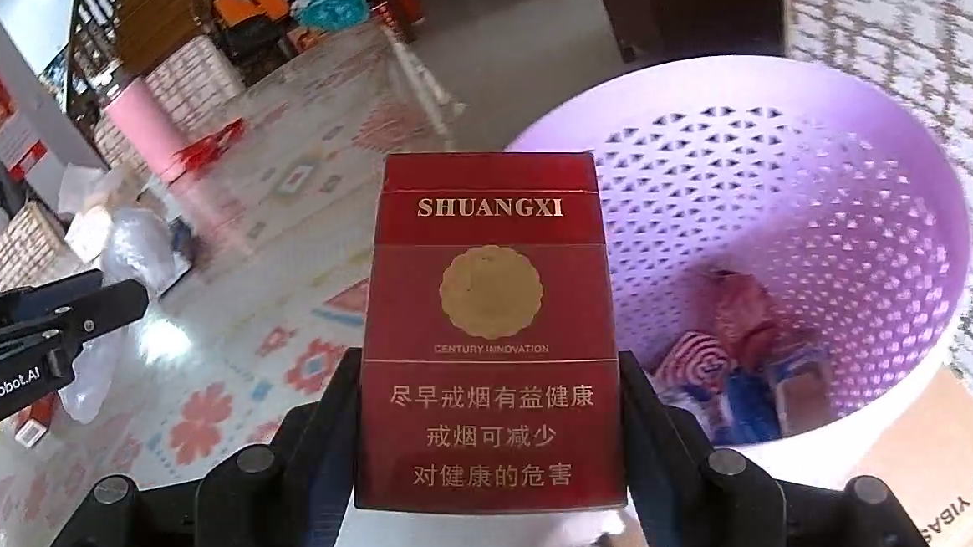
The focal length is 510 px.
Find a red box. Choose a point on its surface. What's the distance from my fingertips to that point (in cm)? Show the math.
Where the fingertips would meet: at (491, 367), depth: about 12.9 cm
Red box: at (488, 371), depth: about 9.8 cm
Ahead = object depth - fingertip depth = 9.8 - 12.9 = -3.1 cm
Right of the fingertips: about -0.1 cm
Down from the fingertips: about -0.8 cm
Total distance = sqrt(ahead^2 + right^2 + down^2) = sqrt((-3.1)^2 + (-0.1)^2 + (-0.8)^2) = 3.2 cm
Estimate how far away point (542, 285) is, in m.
0.105
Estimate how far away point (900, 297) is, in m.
0.188
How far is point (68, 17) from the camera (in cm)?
339.7
